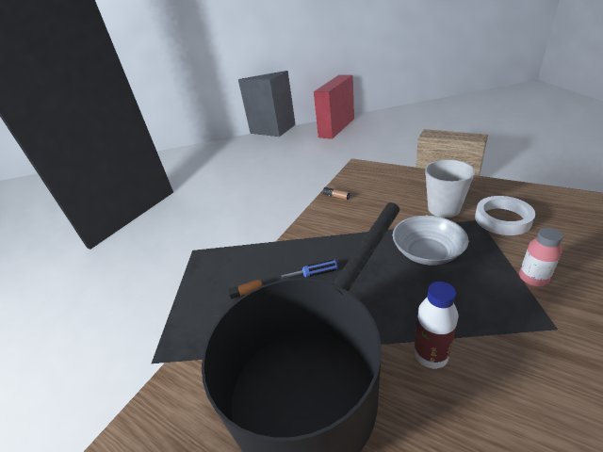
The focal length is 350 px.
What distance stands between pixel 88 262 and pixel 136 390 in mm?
873

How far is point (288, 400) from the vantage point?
44.8 cm

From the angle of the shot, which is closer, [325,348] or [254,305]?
[254,305]

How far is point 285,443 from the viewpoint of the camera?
313 mm

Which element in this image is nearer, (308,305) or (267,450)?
(267,450)

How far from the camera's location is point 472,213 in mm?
713

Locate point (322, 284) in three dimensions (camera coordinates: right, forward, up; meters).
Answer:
(0.028, 0.457, -0.078)

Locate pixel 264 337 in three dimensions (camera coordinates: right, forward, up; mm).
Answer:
(-55, 509, -165)

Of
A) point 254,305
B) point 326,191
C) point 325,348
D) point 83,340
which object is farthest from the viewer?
point 83,340

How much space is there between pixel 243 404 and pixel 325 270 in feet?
0.84

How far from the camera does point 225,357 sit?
0.45 m

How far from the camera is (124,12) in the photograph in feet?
7.40

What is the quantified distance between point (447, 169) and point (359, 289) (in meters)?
0.33

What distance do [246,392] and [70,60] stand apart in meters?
1.75

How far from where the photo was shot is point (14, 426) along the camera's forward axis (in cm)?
110.5

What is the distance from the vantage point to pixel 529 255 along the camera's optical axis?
53.1 cm

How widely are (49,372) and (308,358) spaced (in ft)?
4.07

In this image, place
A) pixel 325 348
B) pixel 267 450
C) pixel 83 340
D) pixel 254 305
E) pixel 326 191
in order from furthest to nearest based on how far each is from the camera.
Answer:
pixel 83 340
pixel 326 191
pixel 325 348
pixel 254 305
pixel 267 450

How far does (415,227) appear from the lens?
2.188ft

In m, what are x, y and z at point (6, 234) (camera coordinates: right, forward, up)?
(-1.762, 2.060, -0.053)

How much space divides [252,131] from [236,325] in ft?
8.42

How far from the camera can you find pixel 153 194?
2083mm
